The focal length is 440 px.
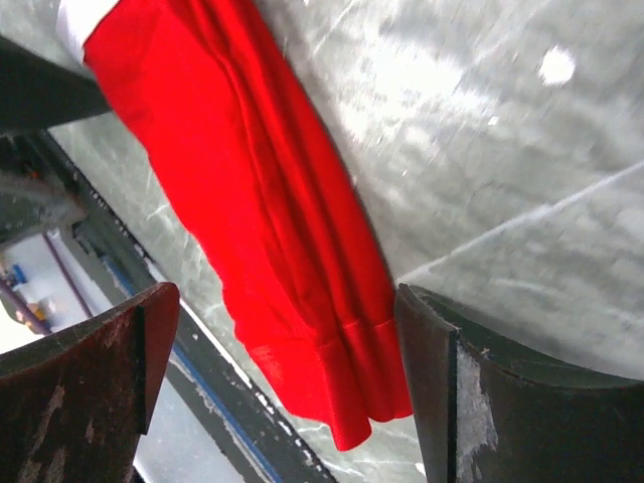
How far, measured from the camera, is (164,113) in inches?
6.72

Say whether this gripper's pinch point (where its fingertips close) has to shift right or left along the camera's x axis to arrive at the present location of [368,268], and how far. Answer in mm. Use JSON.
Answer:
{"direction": "right", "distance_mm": 28}

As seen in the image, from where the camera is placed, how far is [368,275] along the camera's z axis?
150 millimetres

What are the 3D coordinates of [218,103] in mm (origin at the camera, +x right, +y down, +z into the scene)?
(-36, -48, 148)

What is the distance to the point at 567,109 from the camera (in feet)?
0.326

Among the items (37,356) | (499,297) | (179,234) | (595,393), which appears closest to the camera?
(595,393)

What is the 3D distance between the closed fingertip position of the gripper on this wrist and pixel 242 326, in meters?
0.052

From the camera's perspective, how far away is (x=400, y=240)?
14.5 cm

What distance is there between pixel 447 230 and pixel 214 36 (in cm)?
9.8

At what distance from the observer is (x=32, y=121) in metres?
0.238

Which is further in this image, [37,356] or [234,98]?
[234,98]

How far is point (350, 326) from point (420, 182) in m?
0.053

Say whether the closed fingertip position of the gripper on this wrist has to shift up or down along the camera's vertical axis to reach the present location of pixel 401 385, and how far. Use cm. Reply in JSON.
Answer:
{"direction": "down", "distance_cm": 3.3}

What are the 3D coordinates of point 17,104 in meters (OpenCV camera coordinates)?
(-0.167, -0.075, 0.229)

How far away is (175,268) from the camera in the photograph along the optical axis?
0.914ft

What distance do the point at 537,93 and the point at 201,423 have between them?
34.2 centimetres

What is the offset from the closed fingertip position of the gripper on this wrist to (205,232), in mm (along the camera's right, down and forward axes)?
(-38, -22, 37)

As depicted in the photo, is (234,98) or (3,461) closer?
(3,461)

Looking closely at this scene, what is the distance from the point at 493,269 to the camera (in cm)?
12.7

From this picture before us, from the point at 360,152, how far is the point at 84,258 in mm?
349

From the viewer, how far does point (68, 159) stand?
338 mm

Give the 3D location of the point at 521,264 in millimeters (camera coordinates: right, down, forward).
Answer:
(54, 6, 121)

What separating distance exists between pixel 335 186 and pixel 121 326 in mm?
79

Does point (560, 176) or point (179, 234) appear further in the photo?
point (179, 234)

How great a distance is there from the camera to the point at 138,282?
333 millimetres

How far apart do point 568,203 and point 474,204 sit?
0.023 m

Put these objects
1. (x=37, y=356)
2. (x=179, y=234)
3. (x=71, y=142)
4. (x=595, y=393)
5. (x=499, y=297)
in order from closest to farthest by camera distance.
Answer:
(x=595, y=393) → (x=37, y=356) → (x=499, y=297) → (x=179, y=234) → (x=71, y=142)
